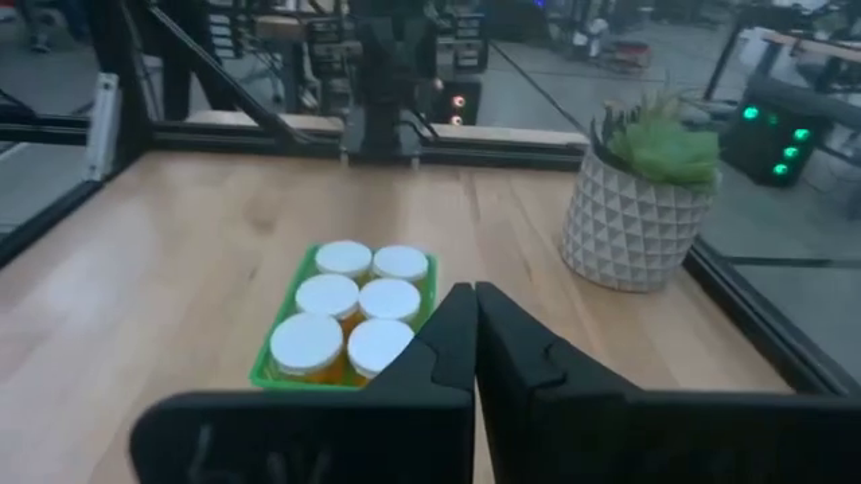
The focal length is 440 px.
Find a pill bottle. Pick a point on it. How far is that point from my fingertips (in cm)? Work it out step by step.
Where the fingertips would meet: pixel (471, 315), depth: about 10.9 cm
Pill bottle: pixel (327, 295), depth: about 32.1 cm
Ahead = object depth - fingertip depth = 32.1 - 10.9 = 21.2 cm
Right of the fingertips: about -8.5 cm
Down from the fingertips: about 2.1 cm
Distance = sqrt(ahead^2 + right^2 + down^2) = sqrt(21.2^2 + (-8.5)^2 + 2.1^2) = 22.9 cm
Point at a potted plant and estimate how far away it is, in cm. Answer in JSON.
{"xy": [647, 180], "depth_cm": 39.9}
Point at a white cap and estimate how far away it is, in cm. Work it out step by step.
Pixel: (306, 342)
Opposite edges: (269, 344), (342, 344)
Size in the image = 342 - 269 = 73 px
True size: about 4.6 cm
Depth = focal length * true size / size in the image = 440 * 4.6 / 73 = 27.7 cm
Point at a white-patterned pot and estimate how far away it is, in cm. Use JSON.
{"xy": [635, 217], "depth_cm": 41.5}
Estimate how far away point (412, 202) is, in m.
0.58
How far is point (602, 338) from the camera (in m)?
0.40
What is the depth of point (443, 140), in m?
0.73
